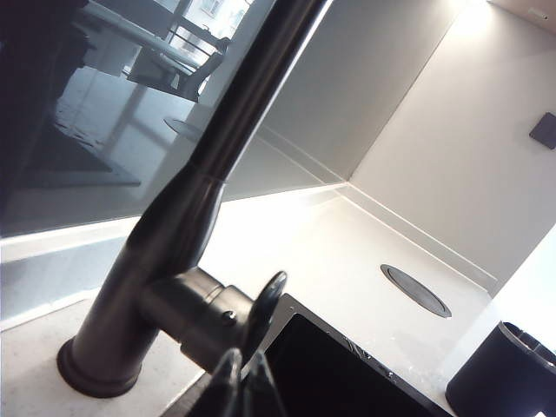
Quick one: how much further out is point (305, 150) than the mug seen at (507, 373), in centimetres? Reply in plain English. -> Point (305, 150) is 29.0 centimeters farther back.
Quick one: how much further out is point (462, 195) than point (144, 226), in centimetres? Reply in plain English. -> Point (462, 195) is 104.9 centimeters farther back.
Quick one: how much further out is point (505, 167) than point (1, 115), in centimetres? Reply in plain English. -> Point (505, 167) is 102.8 centimeters farther back.
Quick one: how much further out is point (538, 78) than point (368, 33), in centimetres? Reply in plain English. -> Point (538, 78) is 50.0 centimeters farther back.
